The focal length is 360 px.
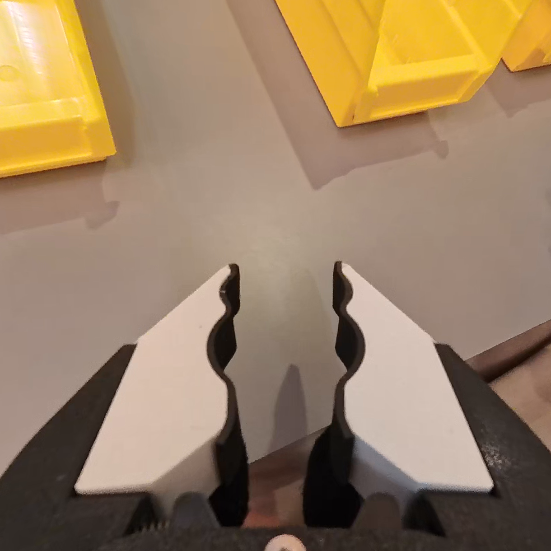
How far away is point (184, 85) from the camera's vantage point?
0.262 metres

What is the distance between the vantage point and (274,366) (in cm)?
19.8

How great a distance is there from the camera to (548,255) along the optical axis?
255mm

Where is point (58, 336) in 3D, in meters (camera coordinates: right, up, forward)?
(-0.110, -0.033, 0.188)

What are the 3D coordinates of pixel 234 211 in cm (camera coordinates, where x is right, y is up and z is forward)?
(-2.4, 3.7, 23.1)

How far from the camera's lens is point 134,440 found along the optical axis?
68 mm

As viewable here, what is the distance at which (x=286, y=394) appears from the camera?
0.192 meters

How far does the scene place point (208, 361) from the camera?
3.45 inches

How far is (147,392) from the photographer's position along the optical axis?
7.9cm

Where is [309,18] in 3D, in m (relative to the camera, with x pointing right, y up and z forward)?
(0.024, 0.166, 0.255)

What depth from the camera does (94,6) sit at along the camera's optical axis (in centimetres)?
27.5

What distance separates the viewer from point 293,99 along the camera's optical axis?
27.2 centimetres

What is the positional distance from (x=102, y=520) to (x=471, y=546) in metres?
0.057
